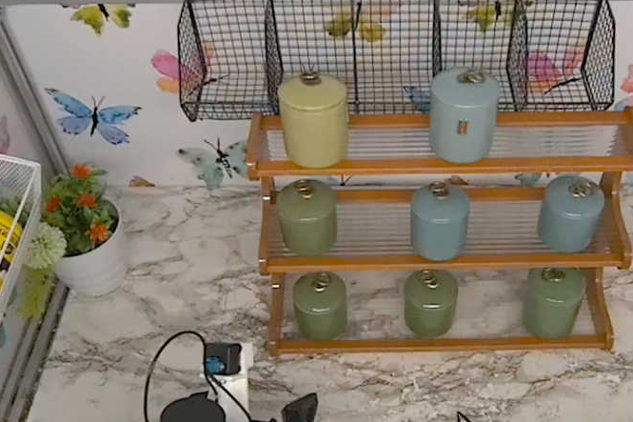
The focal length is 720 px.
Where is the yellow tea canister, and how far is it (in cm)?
(315, 106), 81.1 cm
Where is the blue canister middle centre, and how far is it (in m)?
(440, 210), 0.914 m
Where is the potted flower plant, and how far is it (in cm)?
(79, 241), 103.3 cm
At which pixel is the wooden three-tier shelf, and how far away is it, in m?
(404, 231), 0.938 m
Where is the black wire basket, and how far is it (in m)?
(543, 30), 0.989 m
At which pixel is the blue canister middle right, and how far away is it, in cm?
(569, 211), 91.6 cm
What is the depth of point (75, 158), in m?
1.193
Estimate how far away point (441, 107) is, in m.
0.830
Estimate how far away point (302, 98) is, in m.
0.816
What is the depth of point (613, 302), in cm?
109.9
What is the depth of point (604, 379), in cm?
101.6
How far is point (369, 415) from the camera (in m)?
0.977
